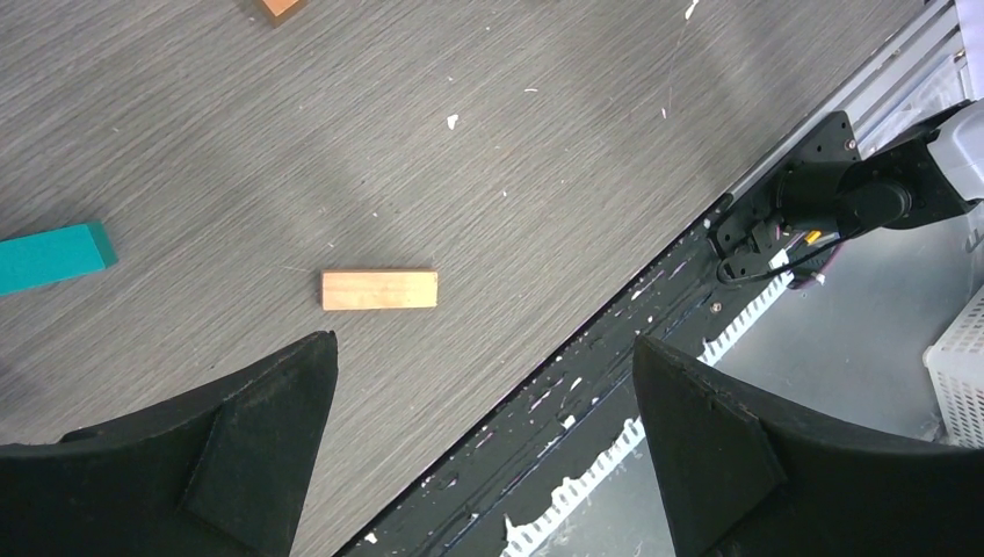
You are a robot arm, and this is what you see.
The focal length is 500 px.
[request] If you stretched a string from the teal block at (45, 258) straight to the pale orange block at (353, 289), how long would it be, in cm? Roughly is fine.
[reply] Best guess: 15 cm.
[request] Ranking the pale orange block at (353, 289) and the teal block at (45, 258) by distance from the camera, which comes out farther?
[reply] That's the pale orange block.
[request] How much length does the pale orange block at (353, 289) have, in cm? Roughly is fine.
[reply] Roughly 7 cm at its longest.
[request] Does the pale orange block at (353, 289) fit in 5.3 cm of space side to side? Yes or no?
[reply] Yes.
